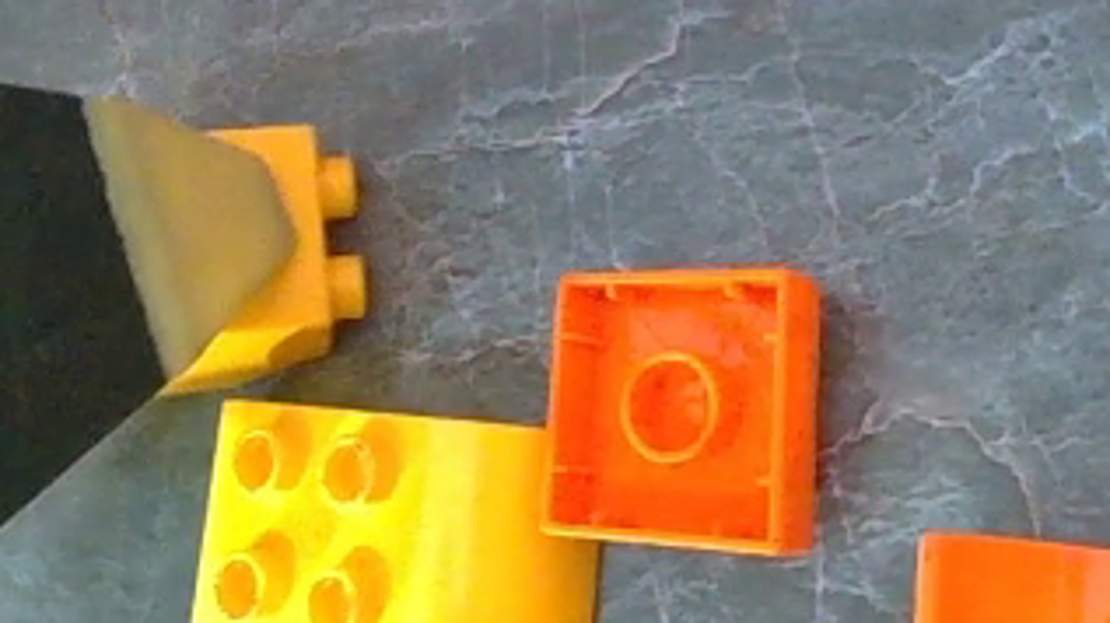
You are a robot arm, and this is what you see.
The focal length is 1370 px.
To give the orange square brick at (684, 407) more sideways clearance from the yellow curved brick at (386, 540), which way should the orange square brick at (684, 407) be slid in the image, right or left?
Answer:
right
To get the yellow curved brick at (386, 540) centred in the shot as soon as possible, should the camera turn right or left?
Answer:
left
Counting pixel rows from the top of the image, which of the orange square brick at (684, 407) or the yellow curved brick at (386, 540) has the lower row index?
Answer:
the orange square brick
